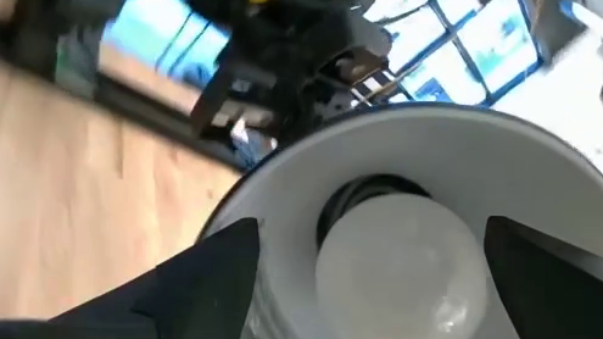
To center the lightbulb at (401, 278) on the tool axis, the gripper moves 1.1 centimeters to the right and 2.5 centimeters down.
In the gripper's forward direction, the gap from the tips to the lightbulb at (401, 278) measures 1.3 centimeters.
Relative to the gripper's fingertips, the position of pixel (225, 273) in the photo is lower.
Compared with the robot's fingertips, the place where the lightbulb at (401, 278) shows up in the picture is lower.
